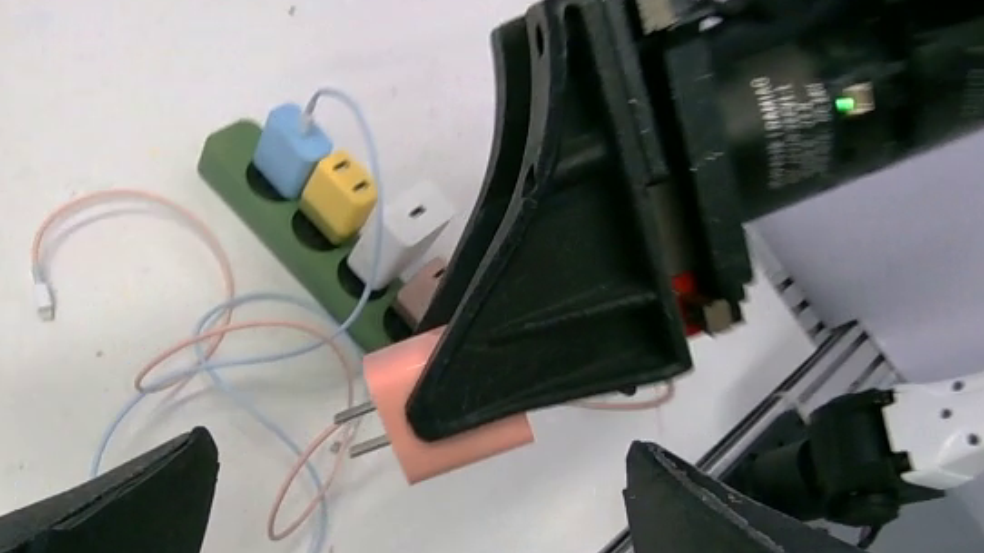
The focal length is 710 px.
- remaining TCP advance to the green power strip seen at <318, 265>?
- 0.270 m.
- What left-right shift would put the TCP in line with the green power strip seen at <318, 265>?
- Left: 0.083 m.
- Tell me how much farther the gripper must advance to line up with the white plug seen at <416, 218>.
- 0.270 m.
- Whether the white plug seen at <416, 218> is to the gripper's right.
- No.
